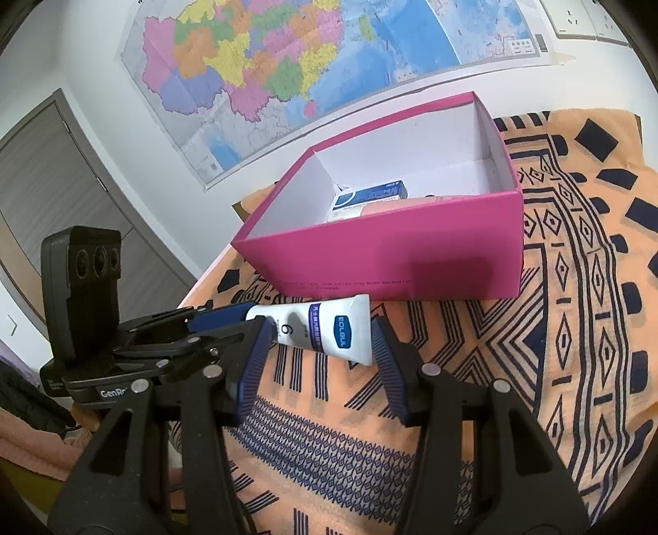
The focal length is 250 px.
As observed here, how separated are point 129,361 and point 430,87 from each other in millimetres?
452

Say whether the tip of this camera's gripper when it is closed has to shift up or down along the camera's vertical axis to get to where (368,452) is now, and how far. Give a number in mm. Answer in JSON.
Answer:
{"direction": "down", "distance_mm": 104}

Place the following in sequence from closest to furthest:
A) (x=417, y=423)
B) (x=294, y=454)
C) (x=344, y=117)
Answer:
(x=417, y=423) → (x=294, y=454) → (x=344, y=117)

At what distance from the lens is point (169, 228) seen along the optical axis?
1218 millimetres

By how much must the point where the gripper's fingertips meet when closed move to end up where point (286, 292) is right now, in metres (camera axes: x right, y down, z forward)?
(-0.045, 0.008, 0.202)

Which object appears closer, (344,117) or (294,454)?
(294,454)

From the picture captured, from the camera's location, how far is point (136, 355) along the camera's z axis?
0.368 ft

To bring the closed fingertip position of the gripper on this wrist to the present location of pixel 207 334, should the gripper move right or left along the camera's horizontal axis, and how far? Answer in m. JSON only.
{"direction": "left", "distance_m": 0.066}

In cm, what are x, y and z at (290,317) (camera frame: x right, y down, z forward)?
(-1.6, 3.4, 14.4)

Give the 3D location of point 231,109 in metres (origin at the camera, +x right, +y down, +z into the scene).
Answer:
(-0.199, -0.338, 0.476)

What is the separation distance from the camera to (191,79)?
1.447ft

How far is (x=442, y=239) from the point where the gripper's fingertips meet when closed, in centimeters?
9.9

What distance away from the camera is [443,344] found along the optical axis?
0.176 m

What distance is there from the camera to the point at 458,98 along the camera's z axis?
24.4 centimetres

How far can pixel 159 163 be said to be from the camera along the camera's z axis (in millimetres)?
785

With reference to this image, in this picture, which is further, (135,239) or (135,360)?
(135,239)

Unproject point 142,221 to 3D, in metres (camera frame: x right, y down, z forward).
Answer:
(-1.014, -0.216, 1.186)

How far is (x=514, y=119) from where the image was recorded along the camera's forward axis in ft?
0.762

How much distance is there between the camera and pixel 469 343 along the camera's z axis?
0.163m

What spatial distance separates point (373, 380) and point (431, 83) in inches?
15.23

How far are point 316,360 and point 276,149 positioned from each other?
0.451 meters

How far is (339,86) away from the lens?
350mm

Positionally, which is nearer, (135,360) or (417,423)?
(417,423)

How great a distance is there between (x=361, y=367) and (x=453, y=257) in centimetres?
11.9

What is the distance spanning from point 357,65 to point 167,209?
3.546ft

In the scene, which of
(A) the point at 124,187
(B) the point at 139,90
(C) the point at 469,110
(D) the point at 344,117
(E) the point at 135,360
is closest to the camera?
(E) the point at 135,360

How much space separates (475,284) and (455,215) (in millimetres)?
71
